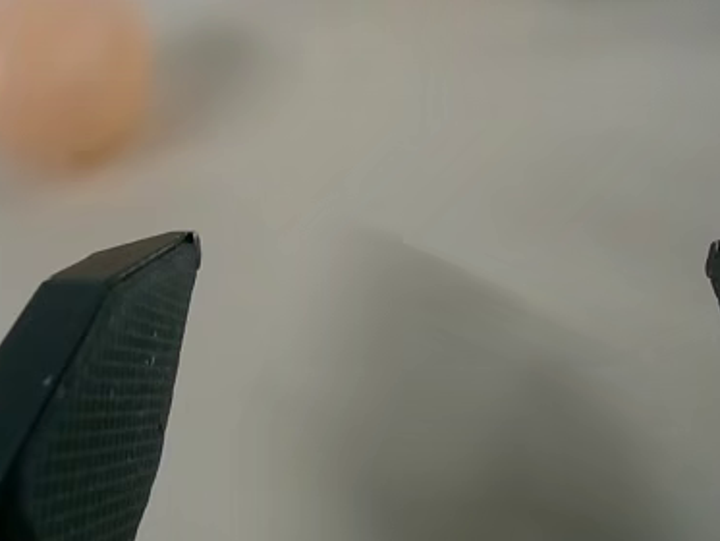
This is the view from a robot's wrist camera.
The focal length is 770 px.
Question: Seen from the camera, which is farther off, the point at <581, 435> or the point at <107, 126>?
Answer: Of the point at <581, 435> and the point at <107, 126>, the one farther from the camera is the point at <107, 126>.

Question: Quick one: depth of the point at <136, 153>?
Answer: From the lens, the point at <136, 153> is about 0.172 meters away.

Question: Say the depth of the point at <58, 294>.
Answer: The range from the camera to the point at <58, 294> is 0.075 meters.

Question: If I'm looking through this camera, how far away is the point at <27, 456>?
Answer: Looking through the camera, the point at <27, 456> is about 0.061 meters away.

